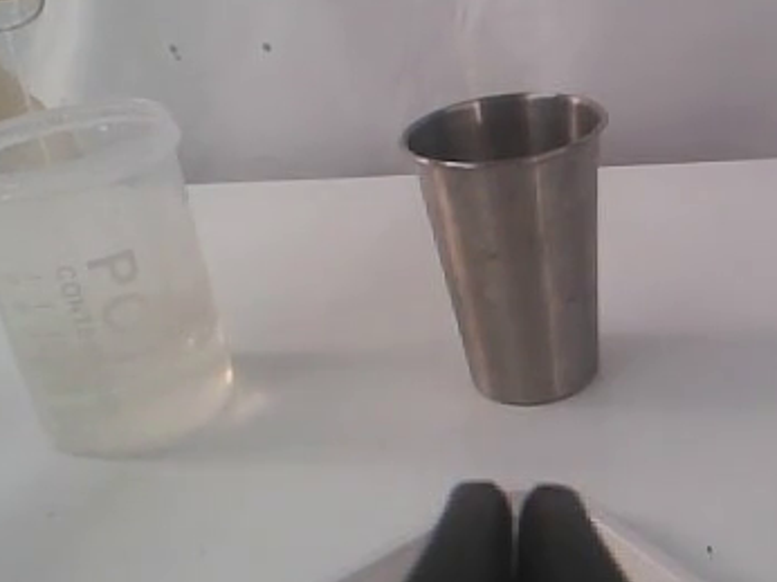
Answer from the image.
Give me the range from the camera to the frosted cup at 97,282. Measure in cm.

Around 47.0cm.

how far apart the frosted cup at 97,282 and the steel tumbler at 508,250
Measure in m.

My estimate is 0.175m.

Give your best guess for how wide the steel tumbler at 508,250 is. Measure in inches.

Maybe 2.7in.

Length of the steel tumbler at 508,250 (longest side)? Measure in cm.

close to 13.9cm

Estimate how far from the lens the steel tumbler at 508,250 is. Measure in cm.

Depth: 45.6cm.

